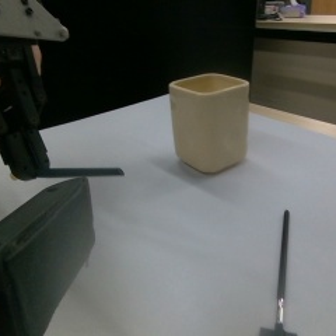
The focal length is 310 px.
Input: is the cup located at <209, 122> thinner than 2 in across
1) No
2) Yes
Output: 1)
Input: The cup located at <209, 122> — depth?
1) 23.2 in
2) 38.2 in
3) 14.1 in
4) 8.6 in
Output: 3)
